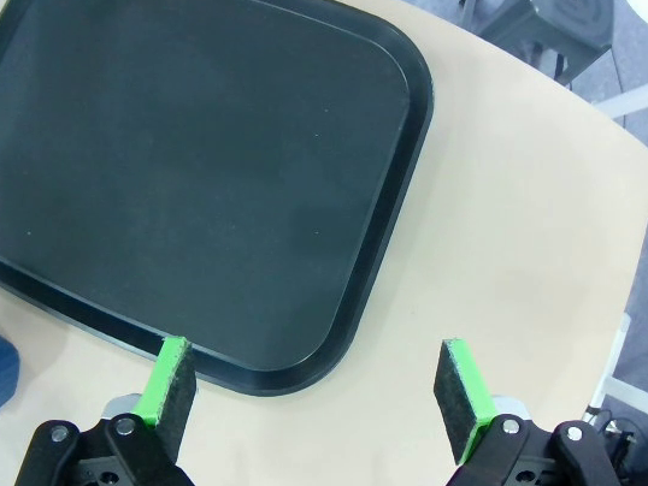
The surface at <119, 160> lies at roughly 269 millimetres from the camera.
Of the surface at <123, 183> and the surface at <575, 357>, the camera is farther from the surface at <575, 357>.
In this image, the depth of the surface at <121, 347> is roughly 262 millimetres.
